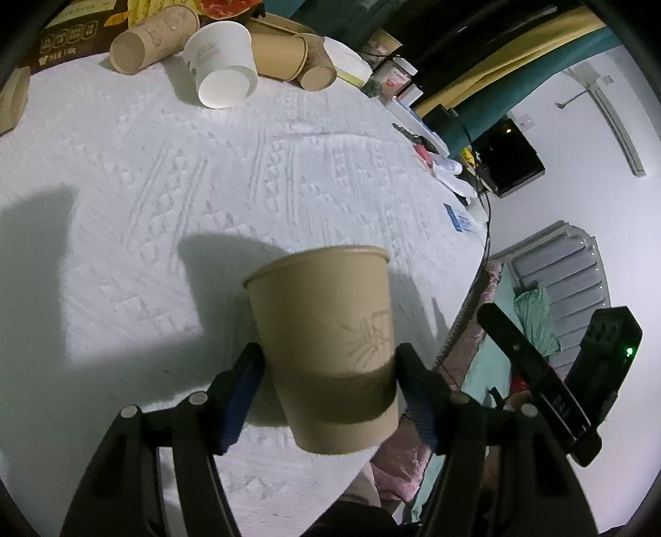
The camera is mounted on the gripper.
### Estimate the camera's range to point 426,160. Reply in plain English.
42.0 cm or so.

### How much farther away does point 333,161 sit than point 377,424? Reply in plain English.
Approximately 14.5 cm.

### What distance is point 473,238 from the camera at? Reply in plain English.
Estimated at 43.3 cm.

### What distance is there between point 426,160 and point 331,134? Reply in plain English.
I'd say 25.0 cm.

### Please estimate how far point 115,229 lies from point 296,213. Reply in plain English.
That's roughly 12.8 cm.

